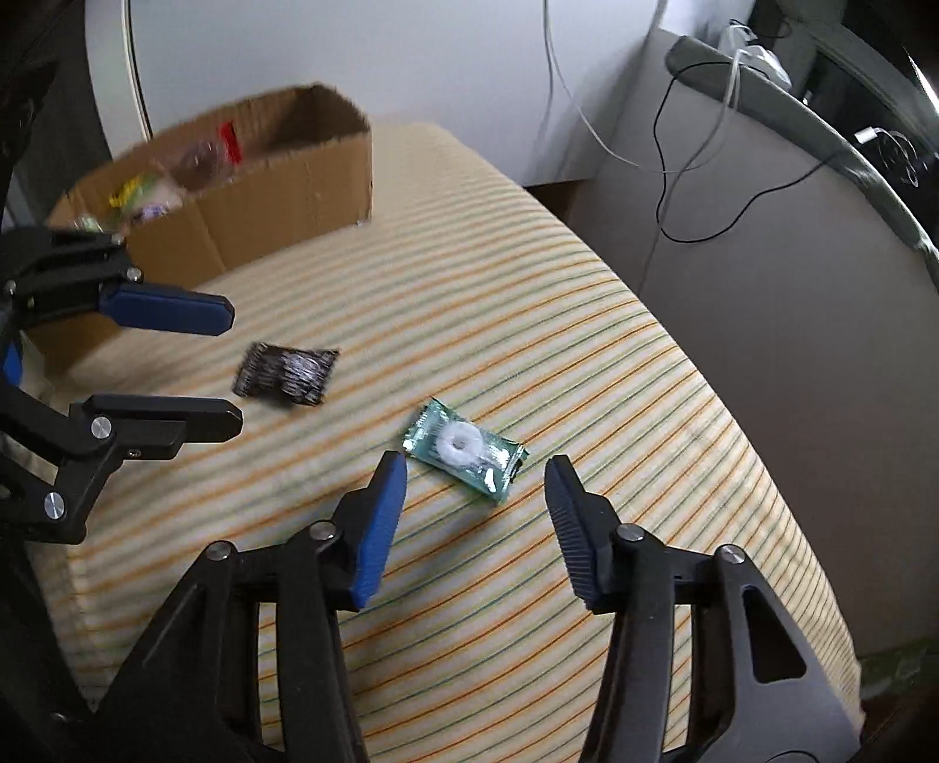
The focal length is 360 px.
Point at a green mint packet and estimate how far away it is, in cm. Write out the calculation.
Position in the image: (441, 438)
Edge pixels: (415, 421), (515, 476)
Size in the image = sqrt((515 - 415)^2 + (476 - 421)^2) = 114 px
True size ≈ 4.5 cm
Distance = focal length * true size / size in the image = 360 * 4.5 / 114 = 14.2 cm
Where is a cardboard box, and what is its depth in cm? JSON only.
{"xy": [301, 184], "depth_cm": 15.8}
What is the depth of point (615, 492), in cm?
14.1
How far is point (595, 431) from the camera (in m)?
0.156
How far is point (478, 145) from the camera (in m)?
0.400
